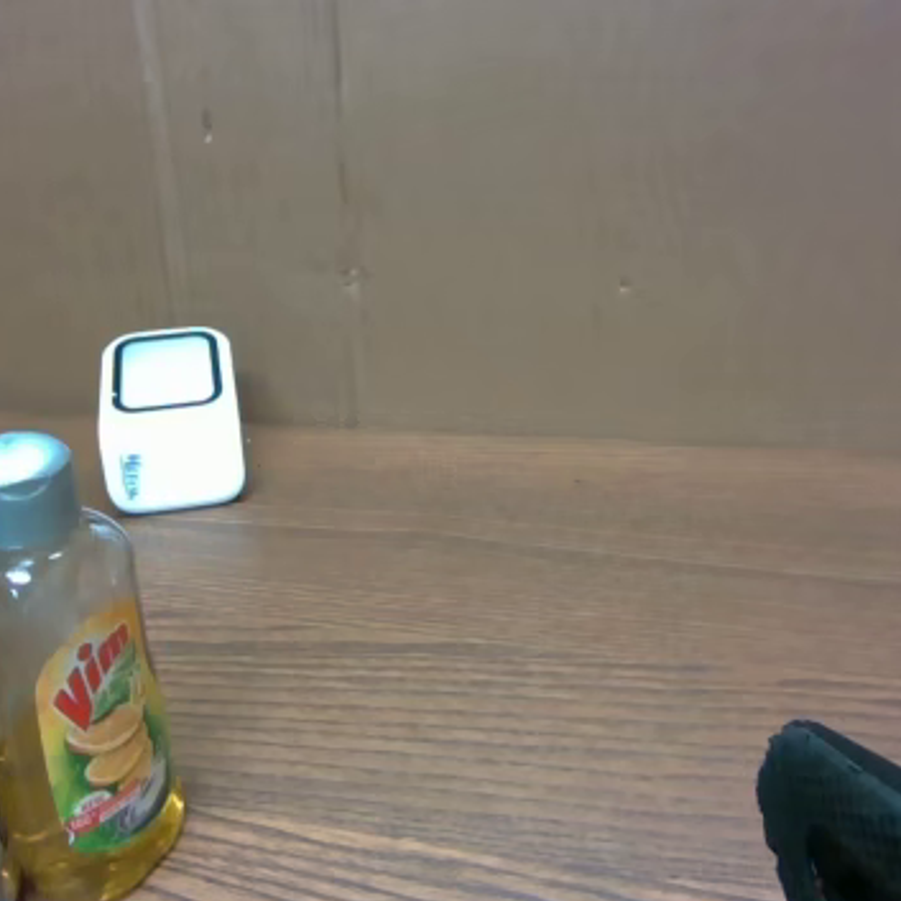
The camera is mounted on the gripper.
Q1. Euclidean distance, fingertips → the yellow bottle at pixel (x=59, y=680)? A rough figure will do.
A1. The yellow bottle at pixel (x=59, y=680) is 18 cm away.

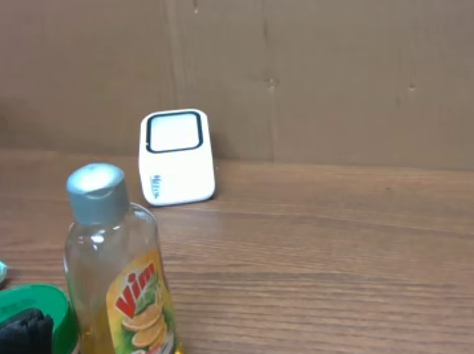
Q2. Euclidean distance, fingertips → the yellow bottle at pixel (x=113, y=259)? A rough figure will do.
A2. The yellow bottle at pixel (x=113, y=259) is 18 cm away.

